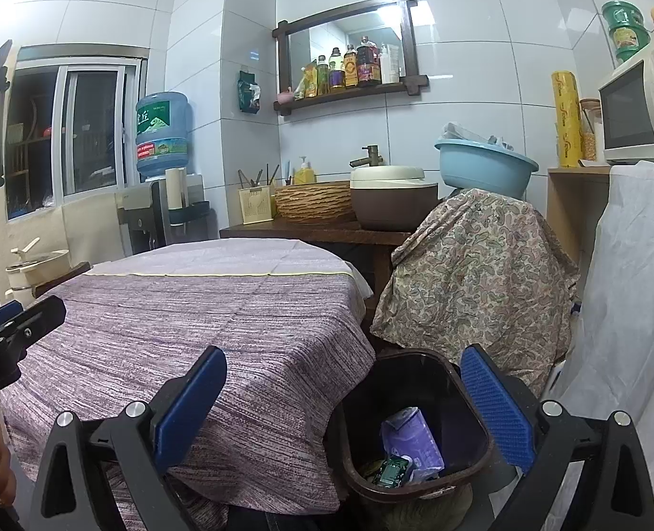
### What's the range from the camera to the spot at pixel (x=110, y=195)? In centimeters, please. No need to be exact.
Around 111cm

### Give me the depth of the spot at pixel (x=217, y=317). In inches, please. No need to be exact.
Around 15in

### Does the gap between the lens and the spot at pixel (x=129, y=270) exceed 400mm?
Yes

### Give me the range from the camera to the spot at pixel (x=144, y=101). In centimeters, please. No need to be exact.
Around 96cm

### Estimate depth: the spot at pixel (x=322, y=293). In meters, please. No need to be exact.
Around 0.44m

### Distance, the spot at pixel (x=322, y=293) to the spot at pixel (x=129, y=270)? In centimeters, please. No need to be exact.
Around 54cm

